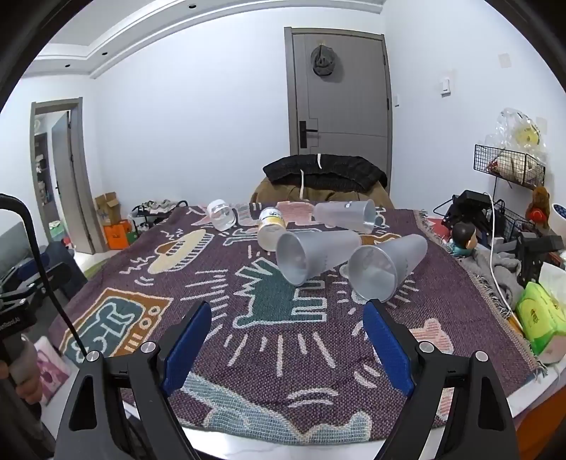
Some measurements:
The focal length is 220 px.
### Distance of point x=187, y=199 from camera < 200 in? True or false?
true

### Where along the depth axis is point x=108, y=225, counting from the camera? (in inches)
approximately 80.5 in

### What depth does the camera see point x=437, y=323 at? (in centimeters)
approximately 23.8 cm

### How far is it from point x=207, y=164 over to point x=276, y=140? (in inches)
approximately 26.7 in

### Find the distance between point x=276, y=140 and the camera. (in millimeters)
approximately 1715 mm

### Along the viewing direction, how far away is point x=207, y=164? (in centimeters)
approximately 183.9 cm

